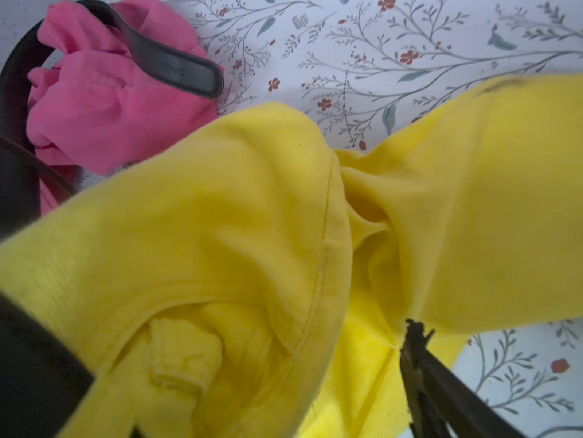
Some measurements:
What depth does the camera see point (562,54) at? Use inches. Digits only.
7.5

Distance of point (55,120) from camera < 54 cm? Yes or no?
yes

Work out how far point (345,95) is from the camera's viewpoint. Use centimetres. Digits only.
24.6

